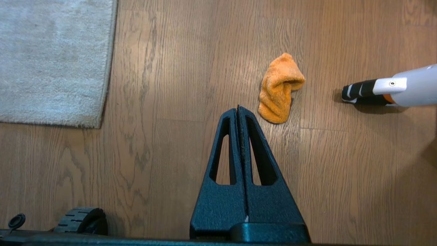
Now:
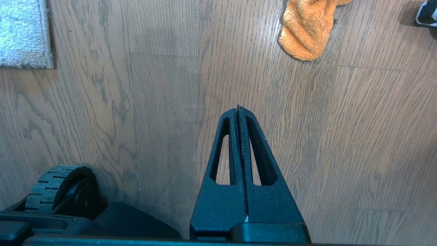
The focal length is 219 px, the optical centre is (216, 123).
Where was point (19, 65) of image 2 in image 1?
[76, 125]
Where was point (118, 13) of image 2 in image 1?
[152, 94]
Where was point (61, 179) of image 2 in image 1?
[85, 214]
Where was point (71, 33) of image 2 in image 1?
[117, 106]
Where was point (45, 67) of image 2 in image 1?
[93, 127]
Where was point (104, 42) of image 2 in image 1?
[139, 111]
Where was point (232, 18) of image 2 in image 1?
[227, 97]
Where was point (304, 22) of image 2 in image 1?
[272, 97]
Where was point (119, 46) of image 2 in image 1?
[149, 114]
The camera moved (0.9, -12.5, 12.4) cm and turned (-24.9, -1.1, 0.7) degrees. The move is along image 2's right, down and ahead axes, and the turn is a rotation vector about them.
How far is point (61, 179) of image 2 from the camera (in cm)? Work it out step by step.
Same point in image 1: (85, 214)
Lens distortion: small
Without the rotation = (85, 214) rotated by (24.9, 1.1, -0.7) degrees = (101, 115)
Parallax in y = 115 - 179 = -64 px
Pixels from centre = 115 - 123 = -8 px
Depth = (focal length × move down - pixels from centre × move ahead) / parallax = (219 × (-12.5) - (-8) × 12.4) / (-64) = (-2737.5 - (-99.2)) / (-64) = -2638.3 / (-64) = 41.2 cm
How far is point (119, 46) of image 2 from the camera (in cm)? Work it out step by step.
Same point in image 1: (149, 114)
Lens distortion: small
Without the rotation = (149, 114) rotated by (24.9, 1.1, -0.7) degrees = (145, 12)
Parallax in y = 12 - 46 = -34 px
Pixels from centre = 12 - 123 = -111 px
Depth = (focal length × move down - pixels from centre × move ahead) / parallax = (219 × (-12.5) - (-111) × 12.4) / (-34) = (-2737.5 - (-1376.4)) / (-34) = -1361.1 / (-34) = 40.0 cm
